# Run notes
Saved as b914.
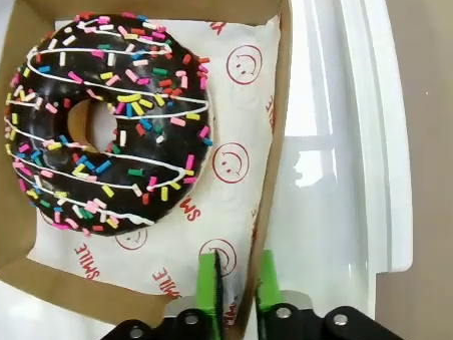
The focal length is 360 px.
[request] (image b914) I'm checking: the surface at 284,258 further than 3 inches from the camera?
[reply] Yes.
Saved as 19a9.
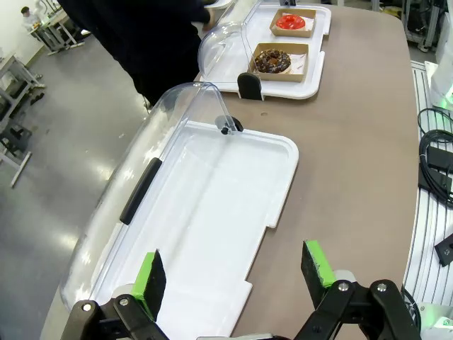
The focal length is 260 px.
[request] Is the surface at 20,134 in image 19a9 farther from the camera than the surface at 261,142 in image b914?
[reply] Yes.
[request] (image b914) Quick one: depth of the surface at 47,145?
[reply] 4.9 inches.
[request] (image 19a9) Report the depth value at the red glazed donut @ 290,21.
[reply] 26.3 inches.
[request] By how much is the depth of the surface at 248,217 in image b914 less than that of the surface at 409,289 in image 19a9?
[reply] 10.5 inches.
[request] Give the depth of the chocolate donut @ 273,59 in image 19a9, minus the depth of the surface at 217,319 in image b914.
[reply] 19.2 inches.
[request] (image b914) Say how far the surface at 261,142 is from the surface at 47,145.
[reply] 3.4 inches.
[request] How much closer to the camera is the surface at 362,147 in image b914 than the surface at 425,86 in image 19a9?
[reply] 19.8 inches.
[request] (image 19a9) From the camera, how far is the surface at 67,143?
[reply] 90.4 inches.
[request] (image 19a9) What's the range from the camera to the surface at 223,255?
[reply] 17.2 inches.
